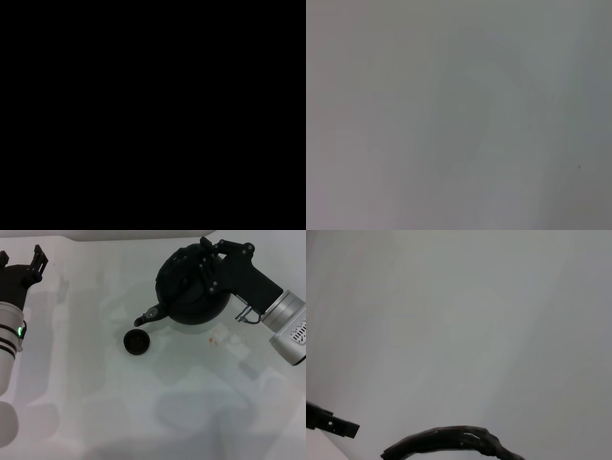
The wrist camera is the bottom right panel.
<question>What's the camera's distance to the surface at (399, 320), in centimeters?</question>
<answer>Close to 64.5 centimeters.</answer>
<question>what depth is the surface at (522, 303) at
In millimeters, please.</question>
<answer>Somewhere near 509 millimeters.</answer>
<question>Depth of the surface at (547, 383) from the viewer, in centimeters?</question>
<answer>Close to 45.0 centimeters.</answer>
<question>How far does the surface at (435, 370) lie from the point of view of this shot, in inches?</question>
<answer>Close to 22.5 inches.</answer>
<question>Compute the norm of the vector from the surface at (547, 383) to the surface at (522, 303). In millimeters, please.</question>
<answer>Approximately 139 millimeters.</answer>
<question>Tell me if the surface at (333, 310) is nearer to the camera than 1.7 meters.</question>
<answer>Yes.</answer>
